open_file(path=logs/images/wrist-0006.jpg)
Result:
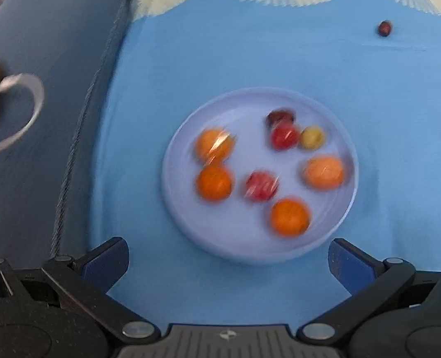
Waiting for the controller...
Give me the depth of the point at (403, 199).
About 28.5 cm
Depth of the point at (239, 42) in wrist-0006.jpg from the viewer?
About 42.5 cm
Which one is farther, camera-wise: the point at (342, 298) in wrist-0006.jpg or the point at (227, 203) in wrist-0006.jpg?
The point at (227, 203) in wrist-0006.jpg
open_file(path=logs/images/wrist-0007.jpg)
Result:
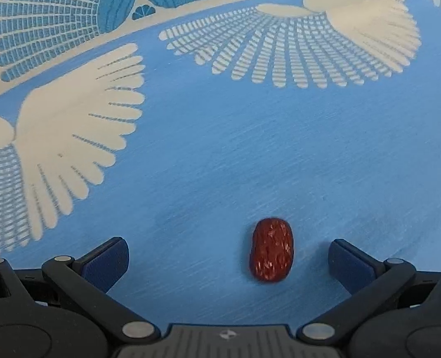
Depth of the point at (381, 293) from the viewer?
About 7.2 cm
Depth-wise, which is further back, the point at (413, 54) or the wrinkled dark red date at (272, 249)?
The point at (413, 54)
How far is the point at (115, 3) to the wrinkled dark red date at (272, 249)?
About 23.4 cm
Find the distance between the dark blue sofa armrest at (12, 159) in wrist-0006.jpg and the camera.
About 22.6 cm
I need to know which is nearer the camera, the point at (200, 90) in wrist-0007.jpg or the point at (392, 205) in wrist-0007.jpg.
The point at (392, 205) in wrist-0007.jpg
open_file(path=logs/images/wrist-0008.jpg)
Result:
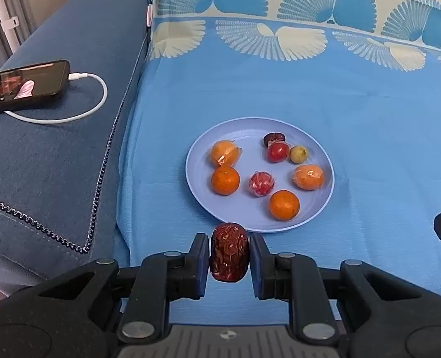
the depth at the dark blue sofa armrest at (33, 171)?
About 25.0 cm
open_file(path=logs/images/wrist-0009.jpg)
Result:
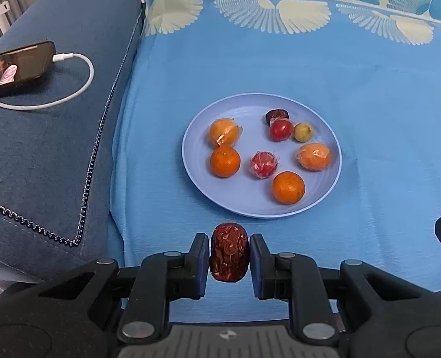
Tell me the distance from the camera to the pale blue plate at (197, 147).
About 38.7 cm
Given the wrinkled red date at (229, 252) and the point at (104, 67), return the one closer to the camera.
The wrinkled red date at (229, 252)
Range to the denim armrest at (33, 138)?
About 24.5 cm
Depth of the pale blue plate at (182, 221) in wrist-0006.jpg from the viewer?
About 28.3 cm
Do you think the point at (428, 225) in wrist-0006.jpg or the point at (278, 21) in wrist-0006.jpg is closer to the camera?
The point at (428, 225) in wrist-0006.jpg
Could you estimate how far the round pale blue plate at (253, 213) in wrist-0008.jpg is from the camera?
About 37.7 cm
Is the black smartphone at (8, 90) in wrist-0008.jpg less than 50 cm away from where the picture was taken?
Yes
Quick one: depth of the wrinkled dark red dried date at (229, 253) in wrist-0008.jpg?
About 13.1 cm
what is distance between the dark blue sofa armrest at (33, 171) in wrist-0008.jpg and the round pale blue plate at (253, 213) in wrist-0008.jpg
About 25.5 cm
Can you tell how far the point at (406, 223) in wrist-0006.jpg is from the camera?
About 27.3 cm
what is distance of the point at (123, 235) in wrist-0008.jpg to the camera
About 33.8 cm
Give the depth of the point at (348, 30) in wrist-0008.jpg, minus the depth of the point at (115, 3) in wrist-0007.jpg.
46.0 cm
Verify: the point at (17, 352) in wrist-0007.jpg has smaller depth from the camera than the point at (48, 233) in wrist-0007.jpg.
Yes
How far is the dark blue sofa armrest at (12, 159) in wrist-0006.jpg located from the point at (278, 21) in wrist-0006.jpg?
About 42.1 cm
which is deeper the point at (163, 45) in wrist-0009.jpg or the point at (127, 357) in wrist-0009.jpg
The point at (163, 45) in wrist-0009.jpg
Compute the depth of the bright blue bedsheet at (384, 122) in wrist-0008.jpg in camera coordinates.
About 49.2 cm
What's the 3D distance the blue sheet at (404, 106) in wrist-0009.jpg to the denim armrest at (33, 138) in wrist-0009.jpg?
About 53.1 cm
